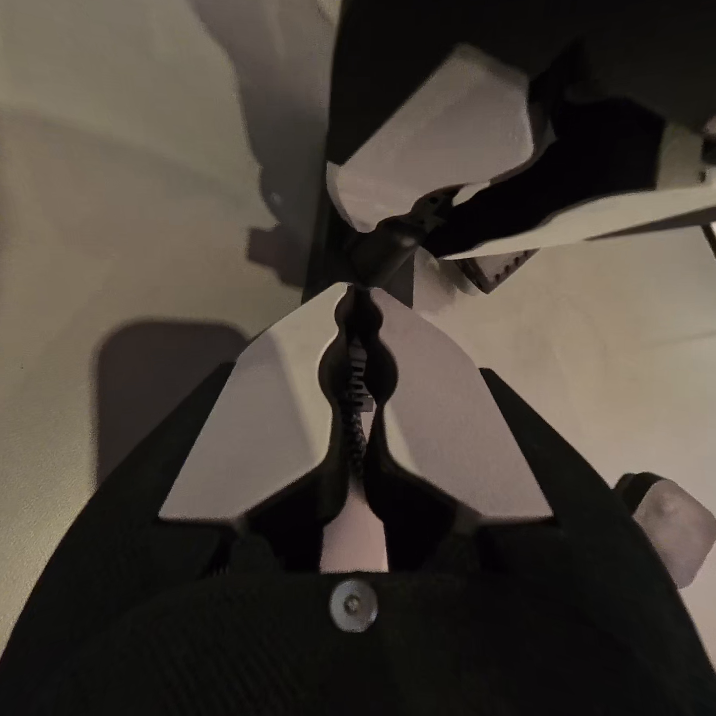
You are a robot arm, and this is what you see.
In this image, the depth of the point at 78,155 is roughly 0.137 m.
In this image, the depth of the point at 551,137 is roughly 0.089 m.
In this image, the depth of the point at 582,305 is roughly 0.236 m.
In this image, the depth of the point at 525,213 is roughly 0.098 m.
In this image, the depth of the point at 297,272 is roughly 0.163 m.
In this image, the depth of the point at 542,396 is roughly 0.205 m.
